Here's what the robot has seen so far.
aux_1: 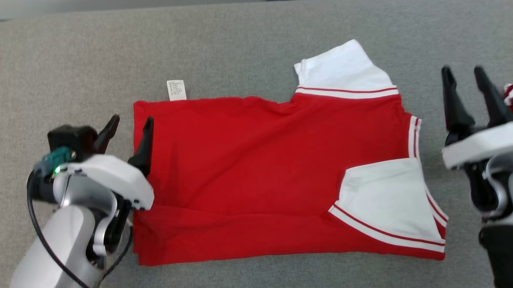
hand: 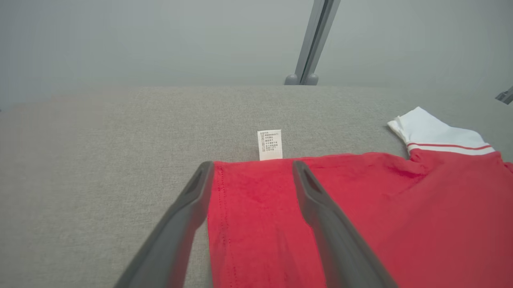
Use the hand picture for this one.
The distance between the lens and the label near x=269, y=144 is 21 centimetres.
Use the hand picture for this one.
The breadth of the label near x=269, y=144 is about 3 centimetres.
